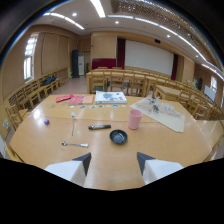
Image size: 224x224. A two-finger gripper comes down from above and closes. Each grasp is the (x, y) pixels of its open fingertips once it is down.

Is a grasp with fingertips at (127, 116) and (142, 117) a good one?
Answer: Yes

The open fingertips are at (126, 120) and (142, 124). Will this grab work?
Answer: No

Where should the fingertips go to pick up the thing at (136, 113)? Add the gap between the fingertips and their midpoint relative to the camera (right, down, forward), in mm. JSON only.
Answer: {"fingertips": [[127, 115], [142, 118]], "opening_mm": 90, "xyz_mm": [135, 25, 501]}

